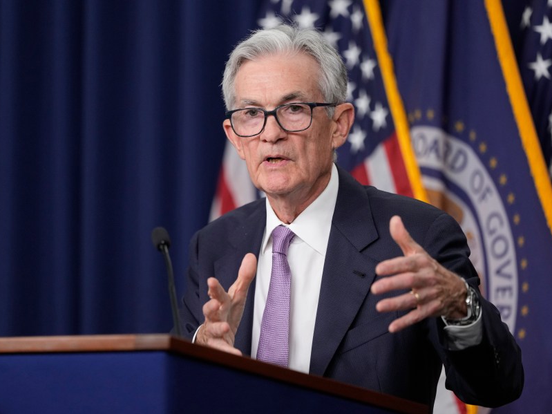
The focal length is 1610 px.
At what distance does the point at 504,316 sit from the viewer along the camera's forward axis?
593cm

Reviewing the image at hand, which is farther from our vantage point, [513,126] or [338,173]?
[513,126]

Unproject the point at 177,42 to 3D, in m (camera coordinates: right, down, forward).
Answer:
(-0.45, -0.75, 7.33)

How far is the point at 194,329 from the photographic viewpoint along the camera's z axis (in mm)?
4305

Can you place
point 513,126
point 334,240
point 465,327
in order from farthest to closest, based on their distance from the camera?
point 513,126 → point 334,240 → point 465,327

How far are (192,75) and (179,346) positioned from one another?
507 centimetres

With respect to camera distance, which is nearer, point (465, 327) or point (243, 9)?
point (465, 327)

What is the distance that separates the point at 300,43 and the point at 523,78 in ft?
8.04

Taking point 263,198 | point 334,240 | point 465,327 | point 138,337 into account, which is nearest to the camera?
point 138,337

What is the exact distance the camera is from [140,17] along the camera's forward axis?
23.9 feet

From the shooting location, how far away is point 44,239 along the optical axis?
7.26 m

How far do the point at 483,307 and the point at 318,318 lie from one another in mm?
581

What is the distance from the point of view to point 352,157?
6.65 m

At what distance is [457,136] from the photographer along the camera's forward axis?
20.6 ft

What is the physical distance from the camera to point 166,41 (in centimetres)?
731

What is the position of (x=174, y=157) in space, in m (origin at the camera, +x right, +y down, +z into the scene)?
(-0.46, -0.22, 7.26)

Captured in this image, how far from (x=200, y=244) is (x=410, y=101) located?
6.56 feet

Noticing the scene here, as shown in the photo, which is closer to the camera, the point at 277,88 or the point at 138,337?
the point at 138,337

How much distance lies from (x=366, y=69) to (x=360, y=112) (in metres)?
0.17

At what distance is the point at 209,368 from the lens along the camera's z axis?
224 centimetres

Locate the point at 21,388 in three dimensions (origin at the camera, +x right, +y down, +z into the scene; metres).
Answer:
(-0.36, 0.26, 2.29)

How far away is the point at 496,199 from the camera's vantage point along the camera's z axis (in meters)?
6.09

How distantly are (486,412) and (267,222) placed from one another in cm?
198
